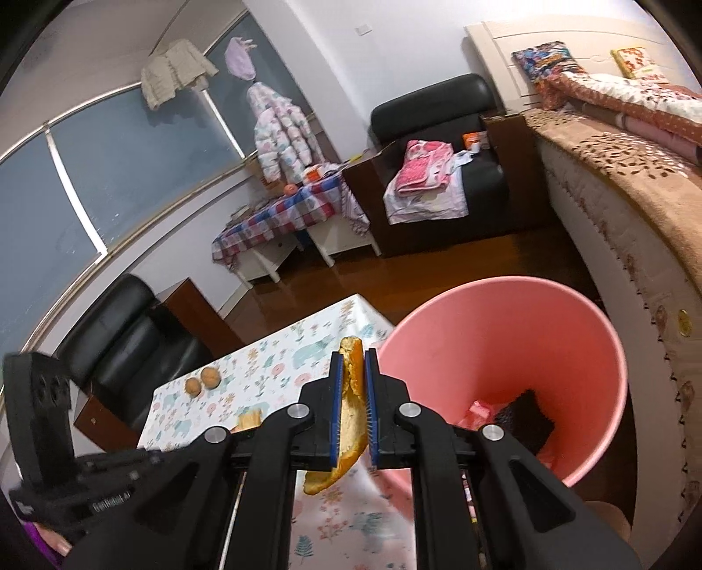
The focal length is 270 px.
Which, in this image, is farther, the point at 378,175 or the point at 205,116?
the point at 205,116

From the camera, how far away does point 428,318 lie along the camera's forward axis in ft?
0.896

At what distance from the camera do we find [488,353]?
0.943ft

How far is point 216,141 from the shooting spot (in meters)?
2.007

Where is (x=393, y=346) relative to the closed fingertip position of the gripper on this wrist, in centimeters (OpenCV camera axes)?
(3.9, 1.9, 12.9)

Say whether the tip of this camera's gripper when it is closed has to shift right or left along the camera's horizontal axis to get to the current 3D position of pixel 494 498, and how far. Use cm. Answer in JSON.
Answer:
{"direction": "right", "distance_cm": 3.4}

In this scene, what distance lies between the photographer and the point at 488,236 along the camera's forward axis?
1155mm

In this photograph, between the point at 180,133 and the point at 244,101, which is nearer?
the point at 180,133

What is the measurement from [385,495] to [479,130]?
1.571 meters

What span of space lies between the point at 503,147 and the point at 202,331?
1.541 metres

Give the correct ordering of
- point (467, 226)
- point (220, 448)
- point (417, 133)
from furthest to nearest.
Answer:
point (417, 133) > point (467, 226) > point (220, 448)

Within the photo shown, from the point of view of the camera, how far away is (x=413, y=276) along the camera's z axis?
4.123ft

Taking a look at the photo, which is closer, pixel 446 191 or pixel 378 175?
pixel 446 191

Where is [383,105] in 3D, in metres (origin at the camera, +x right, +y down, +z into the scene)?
(0.204, -1.195, 1.452)

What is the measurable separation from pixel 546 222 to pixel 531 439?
111.5 centimetres

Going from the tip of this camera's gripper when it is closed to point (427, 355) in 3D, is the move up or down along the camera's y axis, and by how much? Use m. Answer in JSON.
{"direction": "down", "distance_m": 0.036}

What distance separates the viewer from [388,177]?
1256mm

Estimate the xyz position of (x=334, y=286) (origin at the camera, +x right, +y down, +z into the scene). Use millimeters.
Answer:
(-103, -13, 1549)

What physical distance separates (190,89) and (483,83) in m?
2.482

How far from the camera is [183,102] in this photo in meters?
1.656

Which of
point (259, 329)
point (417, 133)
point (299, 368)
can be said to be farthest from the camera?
point (259, 329)

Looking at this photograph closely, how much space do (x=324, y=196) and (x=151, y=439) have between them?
1323 mm

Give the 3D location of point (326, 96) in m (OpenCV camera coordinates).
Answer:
(-0.176, -1.329, 1.516)

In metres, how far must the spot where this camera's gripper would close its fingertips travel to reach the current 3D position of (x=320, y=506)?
0.166

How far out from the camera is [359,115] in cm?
156.6

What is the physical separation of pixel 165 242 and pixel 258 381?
180.8 cm

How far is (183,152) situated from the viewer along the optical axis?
171.9 cm
